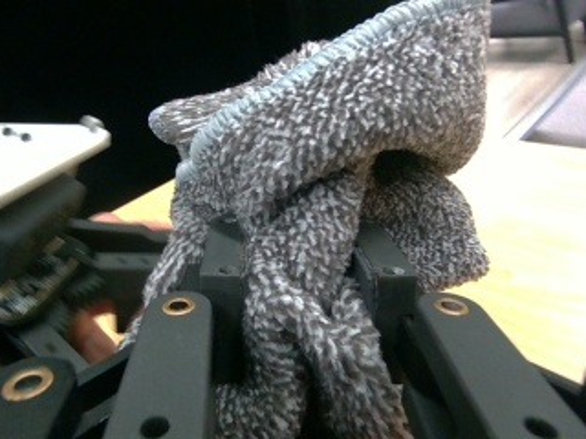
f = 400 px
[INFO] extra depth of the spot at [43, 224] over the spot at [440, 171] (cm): 2.3
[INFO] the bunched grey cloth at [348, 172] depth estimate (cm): 8.5
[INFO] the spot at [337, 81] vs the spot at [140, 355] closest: spot at [140, 355]
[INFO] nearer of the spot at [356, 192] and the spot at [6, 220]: spot at [356, 192]
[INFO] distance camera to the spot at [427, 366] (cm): 6.9
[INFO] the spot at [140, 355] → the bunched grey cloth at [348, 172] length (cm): 5.3
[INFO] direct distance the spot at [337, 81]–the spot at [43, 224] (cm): 10.7
